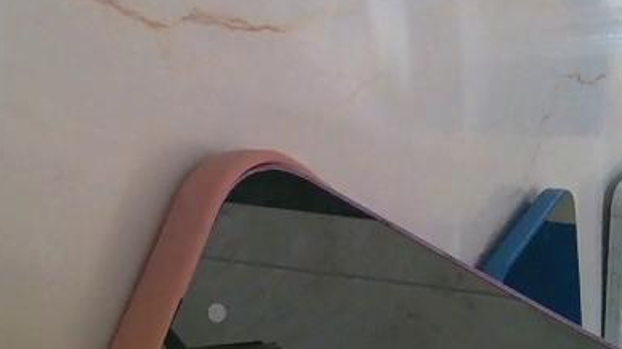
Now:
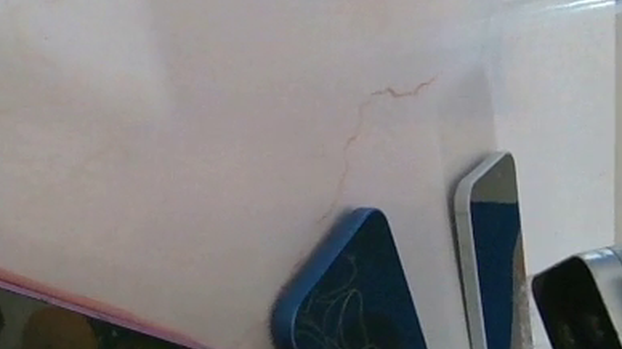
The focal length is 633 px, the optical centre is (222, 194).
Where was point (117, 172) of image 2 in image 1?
[381, 103]
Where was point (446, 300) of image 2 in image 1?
[591, 302]
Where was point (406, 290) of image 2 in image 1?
[577, 281]
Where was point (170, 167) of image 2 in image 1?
[418, 109]
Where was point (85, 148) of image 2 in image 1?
[361, 71]
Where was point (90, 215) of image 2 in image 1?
[357, 141]
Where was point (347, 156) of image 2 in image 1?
[540, 134]
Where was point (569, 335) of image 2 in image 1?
moved
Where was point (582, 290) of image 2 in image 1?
moved
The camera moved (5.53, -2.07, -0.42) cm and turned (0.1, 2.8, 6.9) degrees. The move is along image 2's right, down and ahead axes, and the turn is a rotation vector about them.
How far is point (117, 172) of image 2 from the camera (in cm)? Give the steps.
Match in image 1: (381, 103)
Lens distortion: small
With the camera's turn undone = (381, 103) rotated by (-0.1, -2.8, -6.9) degrees = (337, 89)
Parallax in x = 337 - 117 = 220 px
Pixels from centre = 337 - 222 = 115 px
Depth = (focal length × move right - pixels from centre × move ahead) / parallax = (633 × 5.53 - 115 × (-0.42)) / 220 = (3500.49 - (-48.3)) / 220 = 3548.79 / 220 = 16.1 cm
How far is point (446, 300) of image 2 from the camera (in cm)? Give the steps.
Match in image 1: (591, 302)
Lens distortion: small
With the camera's turn undone = (591, 302) rotated by (-0.1, -2.8, -6.9) degrees = (561, 258)
Parallax in x = 561 - 446 = 115 px
Pixels from centre = 561 - 222 = 339 px
Depth = (focal length × move right - pixels from centre × move ahead) / parallax = (633 × 5.53 - 339 × (-0.42)) / 115 = (3500.49 - (-142.38)) / 115 = 3642.87 / 115 = 31.7 cm
